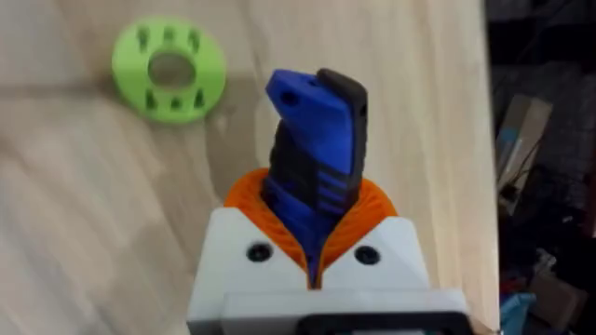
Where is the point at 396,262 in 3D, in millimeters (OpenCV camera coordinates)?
(36, 39, 132)

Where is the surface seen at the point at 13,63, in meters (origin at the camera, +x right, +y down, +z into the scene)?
(-0.212, -0.073, 0.250)

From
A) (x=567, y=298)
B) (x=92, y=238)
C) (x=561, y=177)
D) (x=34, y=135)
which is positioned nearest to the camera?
(x=34, y=135)

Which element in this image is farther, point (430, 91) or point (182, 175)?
point (430, 91)

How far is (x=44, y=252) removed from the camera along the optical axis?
0.941 feet

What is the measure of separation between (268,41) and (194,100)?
0.095m

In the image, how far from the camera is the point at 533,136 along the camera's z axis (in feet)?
6.157

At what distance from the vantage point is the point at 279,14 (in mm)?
329

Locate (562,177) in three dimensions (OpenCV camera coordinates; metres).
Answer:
(1.830, 0.104, 2.385)

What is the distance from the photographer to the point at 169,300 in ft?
1.143

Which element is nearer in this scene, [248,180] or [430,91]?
[248,180]

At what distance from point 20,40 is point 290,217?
0.799ft

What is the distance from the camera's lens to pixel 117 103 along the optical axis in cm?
28.5

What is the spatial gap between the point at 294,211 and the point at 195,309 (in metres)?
0.069

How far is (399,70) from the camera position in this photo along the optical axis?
40.4cm

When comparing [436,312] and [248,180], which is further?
[248,180]

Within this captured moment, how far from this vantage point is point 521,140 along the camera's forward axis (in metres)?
1.840

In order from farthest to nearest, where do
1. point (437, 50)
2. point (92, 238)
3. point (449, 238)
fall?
point (449, 238), point (437, 50), point (92, 238)

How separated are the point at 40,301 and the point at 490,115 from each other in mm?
572

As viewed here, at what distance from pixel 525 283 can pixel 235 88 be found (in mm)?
2636

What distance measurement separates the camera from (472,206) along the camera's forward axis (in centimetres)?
52.8

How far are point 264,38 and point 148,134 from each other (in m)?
0.139

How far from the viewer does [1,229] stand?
27.0 centimetres
